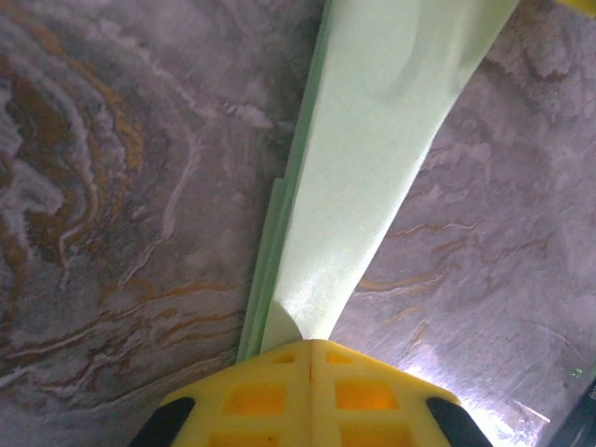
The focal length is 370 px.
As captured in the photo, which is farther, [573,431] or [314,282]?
[573,431]

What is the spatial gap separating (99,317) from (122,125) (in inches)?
1.37

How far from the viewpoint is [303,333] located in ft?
0.306

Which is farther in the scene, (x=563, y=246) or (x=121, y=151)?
(x=563, y=246)

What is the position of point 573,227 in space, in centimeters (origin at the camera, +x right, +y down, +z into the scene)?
(15.2, 0.2, 19.8)

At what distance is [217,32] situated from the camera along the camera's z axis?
68 millimetres

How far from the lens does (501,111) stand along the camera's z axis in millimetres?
129

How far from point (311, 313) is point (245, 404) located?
0.029 meters

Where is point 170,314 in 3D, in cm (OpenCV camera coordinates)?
(-2.6, 1.9, 7.5)

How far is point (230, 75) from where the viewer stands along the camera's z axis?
71 mm

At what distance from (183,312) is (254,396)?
22 mm

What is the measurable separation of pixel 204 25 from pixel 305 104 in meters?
0.026

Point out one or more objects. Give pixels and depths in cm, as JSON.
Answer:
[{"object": "paper", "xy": [374, 157], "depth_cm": 9.2}]

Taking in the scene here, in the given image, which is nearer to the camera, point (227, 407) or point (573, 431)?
point (227, 407)

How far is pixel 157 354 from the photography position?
0.249 ft

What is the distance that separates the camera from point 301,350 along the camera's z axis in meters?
0.082

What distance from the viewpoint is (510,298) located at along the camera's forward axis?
17.1cm

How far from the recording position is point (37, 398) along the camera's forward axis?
0.065m
